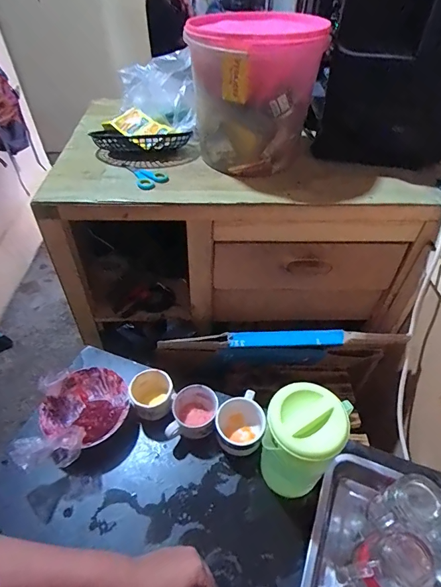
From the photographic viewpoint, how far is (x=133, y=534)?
0.599m

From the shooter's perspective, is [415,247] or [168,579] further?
[415,247]

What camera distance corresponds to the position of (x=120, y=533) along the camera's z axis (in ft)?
1.972

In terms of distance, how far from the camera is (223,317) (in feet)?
3.172

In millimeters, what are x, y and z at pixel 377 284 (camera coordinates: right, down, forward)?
(364, -21, 869)

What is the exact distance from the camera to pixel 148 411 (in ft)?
2.293

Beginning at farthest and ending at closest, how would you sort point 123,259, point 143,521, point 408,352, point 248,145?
point 123,259 → point 408,352 → point 248,145 → point 143,521

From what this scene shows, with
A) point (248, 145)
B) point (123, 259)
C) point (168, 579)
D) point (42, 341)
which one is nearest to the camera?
point (168, 579)

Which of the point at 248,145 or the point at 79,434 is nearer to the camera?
the point at 79,434

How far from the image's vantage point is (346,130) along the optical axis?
777mm

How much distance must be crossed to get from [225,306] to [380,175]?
1.495ft

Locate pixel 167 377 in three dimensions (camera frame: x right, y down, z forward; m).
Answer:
(-0.100, 0.159, 0.704)

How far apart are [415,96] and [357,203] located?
0.230 metres

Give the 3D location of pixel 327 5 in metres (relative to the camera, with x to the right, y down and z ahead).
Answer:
(0.226, -0.605, 0.779)

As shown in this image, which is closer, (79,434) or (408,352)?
(79,434)

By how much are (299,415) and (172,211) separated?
436 mm

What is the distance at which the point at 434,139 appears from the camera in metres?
0.759

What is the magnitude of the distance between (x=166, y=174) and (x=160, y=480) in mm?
586

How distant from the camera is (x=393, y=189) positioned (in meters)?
0.766

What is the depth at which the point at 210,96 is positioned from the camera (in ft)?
2.445

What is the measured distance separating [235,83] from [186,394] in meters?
0.574

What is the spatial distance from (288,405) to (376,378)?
1.995ft

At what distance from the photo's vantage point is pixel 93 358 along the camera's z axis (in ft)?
2.703
